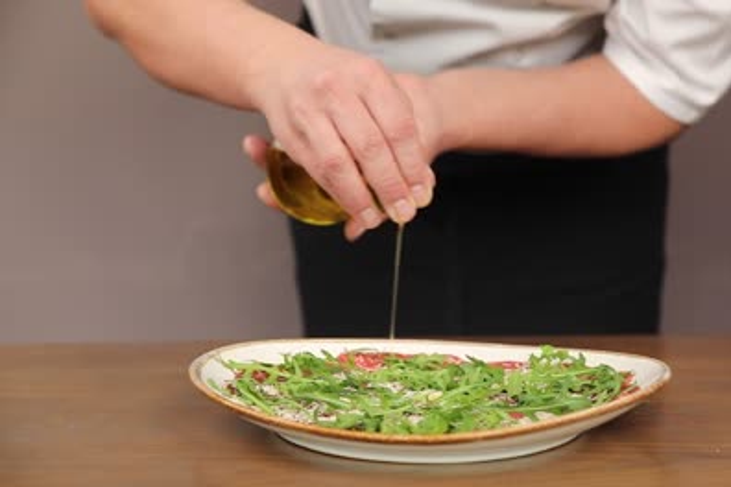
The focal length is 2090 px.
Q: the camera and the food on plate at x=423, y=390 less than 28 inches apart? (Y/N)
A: N
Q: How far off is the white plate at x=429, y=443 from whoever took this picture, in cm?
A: Roughly 125.4 centimetres
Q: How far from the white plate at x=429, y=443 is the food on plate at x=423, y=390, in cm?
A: Roughly 11.2 centimetres
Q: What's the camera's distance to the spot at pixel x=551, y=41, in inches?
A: Roughly 76.2 inches
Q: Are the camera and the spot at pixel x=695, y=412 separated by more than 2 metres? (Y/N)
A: N
